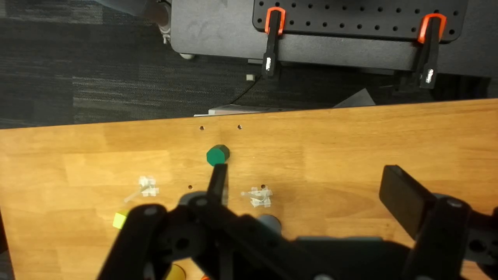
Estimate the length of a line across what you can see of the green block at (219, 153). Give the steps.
Actual size ≈ 4.6 cm
Opposite edges: (206, 157), (229, 151)
Apparent size = √((229 - 206)² + (157 - 151)²) = 24 px
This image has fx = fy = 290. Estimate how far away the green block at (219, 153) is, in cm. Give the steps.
Depth = focal length × actual size / apparent size = 290 × 4.6 / 24 = 55.6 cm
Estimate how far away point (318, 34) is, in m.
0.483
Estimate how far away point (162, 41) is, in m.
1.344
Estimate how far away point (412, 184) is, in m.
0.133
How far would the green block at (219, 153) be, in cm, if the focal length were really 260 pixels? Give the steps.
Depth = focal length × actual size / apparent size = 260 × 4.6 / 24 = 49.8 cm
